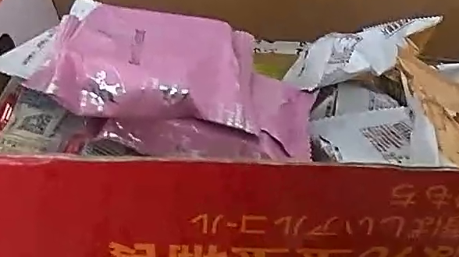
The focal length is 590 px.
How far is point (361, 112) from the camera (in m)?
0.277
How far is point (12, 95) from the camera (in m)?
0.256
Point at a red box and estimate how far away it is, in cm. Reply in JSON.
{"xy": [50, 223], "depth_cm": 18.5}
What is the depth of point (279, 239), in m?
0.194
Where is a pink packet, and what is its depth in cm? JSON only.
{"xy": [115, 61], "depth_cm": 21.5}
